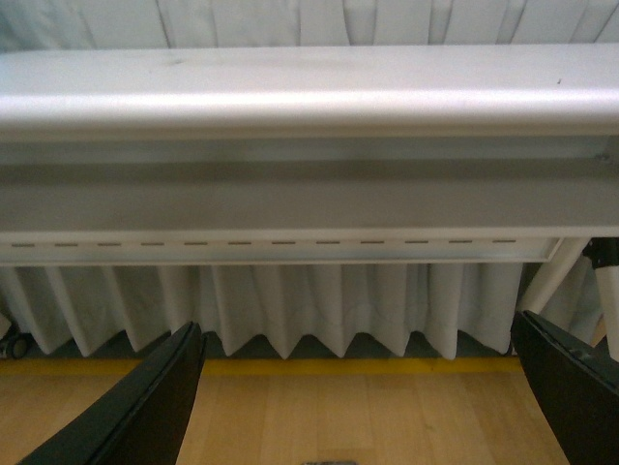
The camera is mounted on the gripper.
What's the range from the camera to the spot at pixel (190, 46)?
roughly 57.4 centimetres
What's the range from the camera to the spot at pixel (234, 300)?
roughly 84.5 centimetres
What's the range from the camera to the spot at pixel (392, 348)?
roughly 84.3 centimetres
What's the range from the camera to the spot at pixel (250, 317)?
roughly 87.1 centimetres
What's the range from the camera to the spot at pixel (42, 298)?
roughly 87.3 centimetres
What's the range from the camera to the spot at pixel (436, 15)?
roughly 55.7 centimetres
